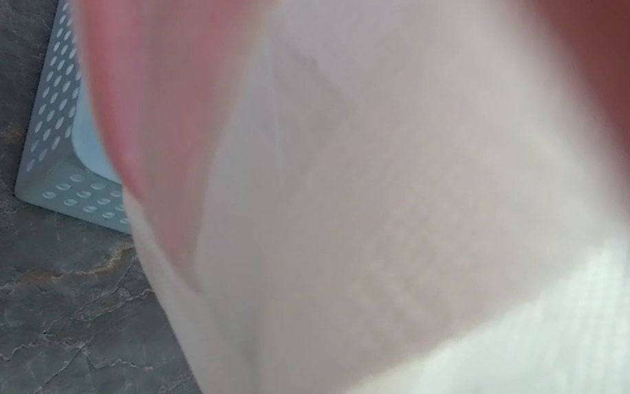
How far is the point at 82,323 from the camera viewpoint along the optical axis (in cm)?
33.7

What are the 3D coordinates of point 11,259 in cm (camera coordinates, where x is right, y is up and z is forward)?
(-19.5, -3.5, 31.1)

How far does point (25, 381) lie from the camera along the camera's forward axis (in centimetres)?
29.7

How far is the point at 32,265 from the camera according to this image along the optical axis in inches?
12.59

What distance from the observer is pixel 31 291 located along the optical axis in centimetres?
31.5

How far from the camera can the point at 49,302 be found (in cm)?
32.3

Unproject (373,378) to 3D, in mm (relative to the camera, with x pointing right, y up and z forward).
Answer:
(7, -19, 55)

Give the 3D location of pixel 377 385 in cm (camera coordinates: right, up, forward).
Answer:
(0.7, -1.9, 5.5)

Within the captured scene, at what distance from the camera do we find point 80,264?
349mm

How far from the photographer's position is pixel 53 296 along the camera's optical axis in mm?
325

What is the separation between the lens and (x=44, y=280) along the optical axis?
323 mm

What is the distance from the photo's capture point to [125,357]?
35.5cm
